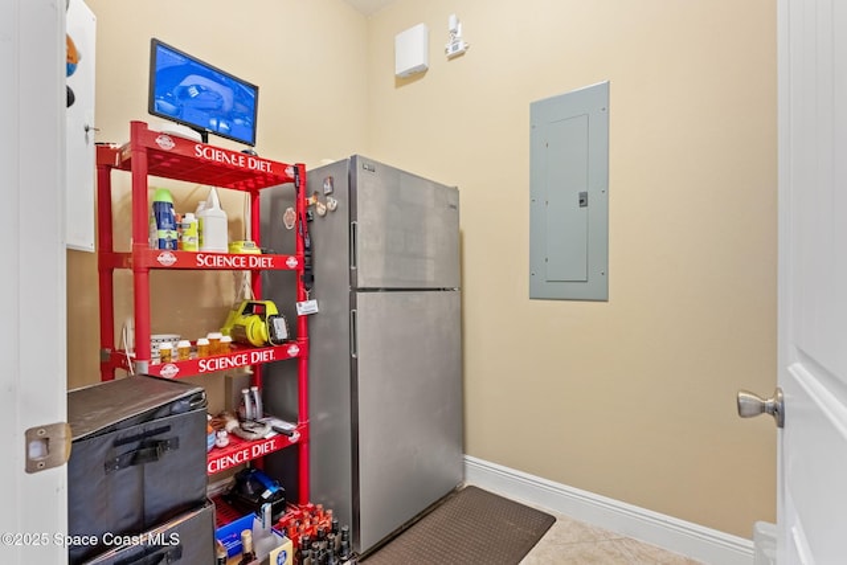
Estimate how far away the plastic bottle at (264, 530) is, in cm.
154.3
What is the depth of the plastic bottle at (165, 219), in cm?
145.0
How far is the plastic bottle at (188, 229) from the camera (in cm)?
150.0
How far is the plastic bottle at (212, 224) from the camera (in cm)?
158.8
